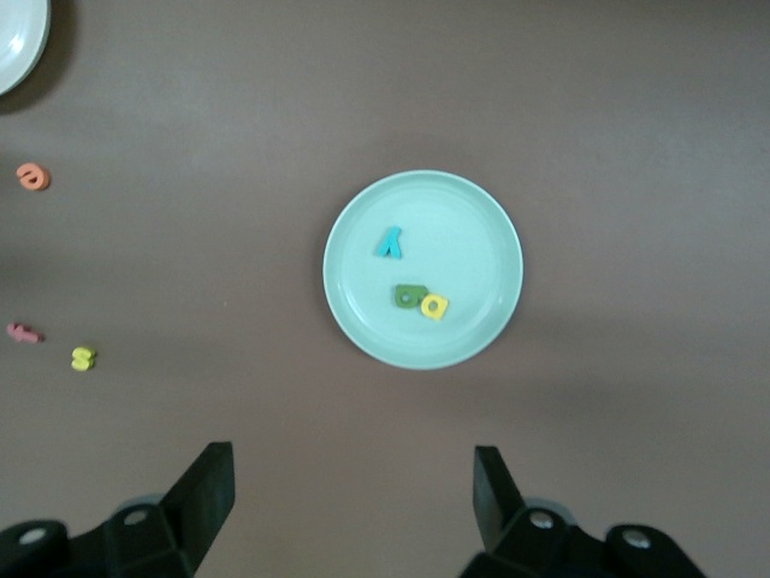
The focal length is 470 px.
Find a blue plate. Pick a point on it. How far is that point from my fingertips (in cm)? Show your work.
Where the fingertips would meet: at (357, 460), depth ~ 16.4 cm
Blue plate: at (458, 240), depth ~ 47.4 cm
Forward = object depth - fingertip depth = 47.4 - 16.4 = 31.0 cm
Right of the fingertips ~ 8.3 cm
Down from the fingertips ~ -11.1 cm
Total distance = sqrt(forward**2 + right**2 + down**2) = sqrt(31.0**2 + 8.3**2 + (-11.1)**2) = 34.0 cm
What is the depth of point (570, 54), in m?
0.446
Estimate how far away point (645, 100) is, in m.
0.453
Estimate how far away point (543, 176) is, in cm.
46.8
